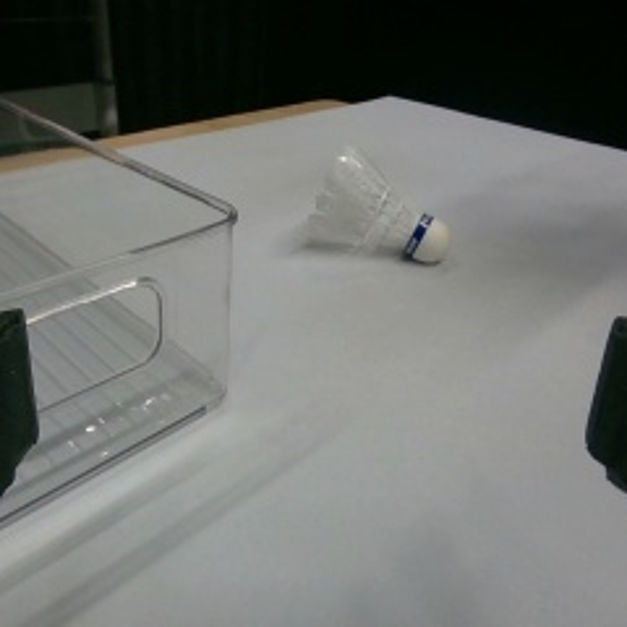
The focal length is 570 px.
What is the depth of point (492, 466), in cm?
20.4
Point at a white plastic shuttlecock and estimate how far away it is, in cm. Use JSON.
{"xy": [364, 220], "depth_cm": 33.6}
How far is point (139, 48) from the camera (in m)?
1.56
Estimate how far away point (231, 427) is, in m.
0.21
